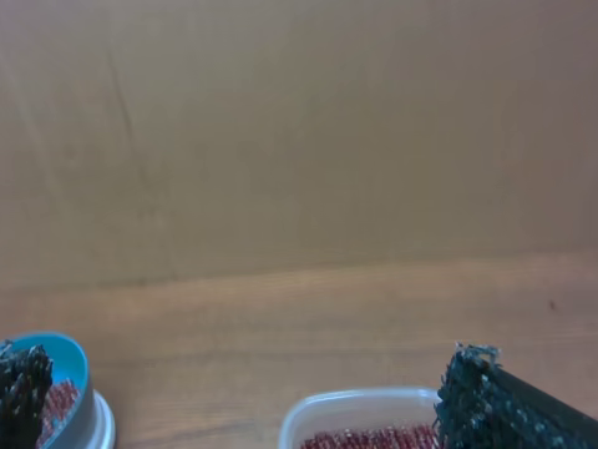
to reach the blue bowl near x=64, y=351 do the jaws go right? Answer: no
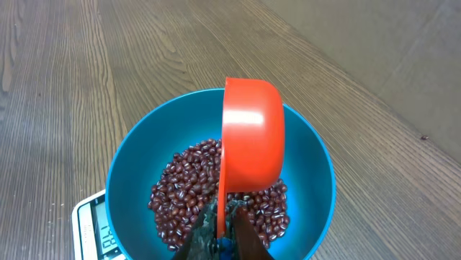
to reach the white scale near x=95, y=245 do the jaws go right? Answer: no
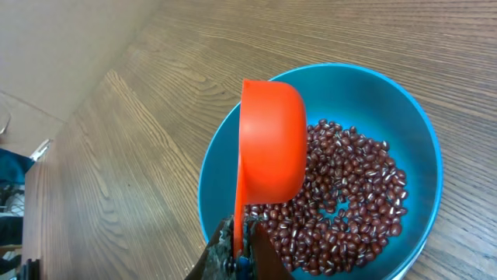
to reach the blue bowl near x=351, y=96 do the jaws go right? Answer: yes
